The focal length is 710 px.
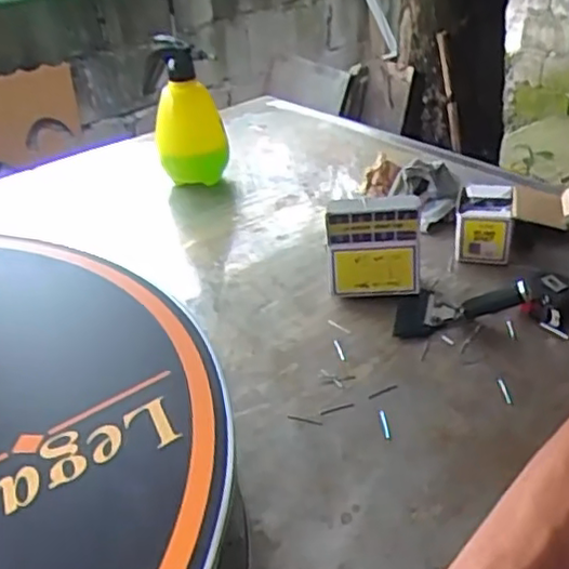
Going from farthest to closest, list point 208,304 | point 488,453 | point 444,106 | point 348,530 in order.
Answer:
point 444,106 > point 208,304 > point 488,453 > point 348,530

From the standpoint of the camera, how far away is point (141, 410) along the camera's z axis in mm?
609

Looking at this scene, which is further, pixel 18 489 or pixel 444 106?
pixel 444 106

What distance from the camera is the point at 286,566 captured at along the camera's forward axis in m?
0.649

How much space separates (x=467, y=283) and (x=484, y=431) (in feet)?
1.069

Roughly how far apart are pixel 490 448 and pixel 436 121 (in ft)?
5.835

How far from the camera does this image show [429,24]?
2406 mm

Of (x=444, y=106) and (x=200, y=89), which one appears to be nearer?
(x=200, y=89)

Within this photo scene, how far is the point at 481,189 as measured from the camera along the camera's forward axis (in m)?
1.143

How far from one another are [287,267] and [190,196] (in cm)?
33.4

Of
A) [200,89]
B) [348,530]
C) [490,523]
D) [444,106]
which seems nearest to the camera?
[490,523]

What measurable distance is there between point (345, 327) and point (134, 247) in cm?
67.7

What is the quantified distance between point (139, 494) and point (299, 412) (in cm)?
33.0

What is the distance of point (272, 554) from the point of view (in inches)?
25.96

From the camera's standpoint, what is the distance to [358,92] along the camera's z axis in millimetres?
2389

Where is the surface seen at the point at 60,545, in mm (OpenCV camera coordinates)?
(-157, 183, 496)

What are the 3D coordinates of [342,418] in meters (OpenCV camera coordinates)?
(0.067, 0.156, 0.821)

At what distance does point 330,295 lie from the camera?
1.031m

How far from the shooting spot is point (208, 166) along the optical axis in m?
1.409

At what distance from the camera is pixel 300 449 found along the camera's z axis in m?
0.785

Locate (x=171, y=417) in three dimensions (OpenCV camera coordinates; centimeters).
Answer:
(-9.7, 11.4, 60.8)

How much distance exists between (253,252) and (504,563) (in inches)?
34.87
